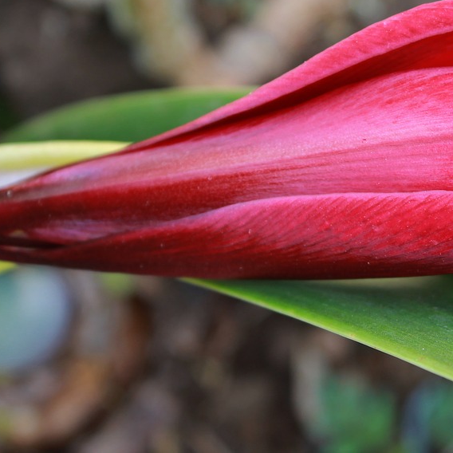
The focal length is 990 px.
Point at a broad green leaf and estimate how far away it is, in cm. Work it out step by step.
Location: (124, 116)
Opposite edges: (3, 136), (249, 92)
Apparent span = √((249 - 3)² + (136 - 92)²) = 250 px
Physical span ≈ 4.6 cm
Distance = focal length · physical span / apparent span = 990 · 4.6 / 250 = 18.2 cm
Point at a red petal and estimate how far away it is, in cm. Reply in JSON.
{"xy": [352, 231], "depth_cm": 12.3}
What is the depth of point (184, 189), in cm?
13.1
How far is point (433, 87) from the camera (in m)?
0.126
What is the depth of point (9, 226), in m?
0.139
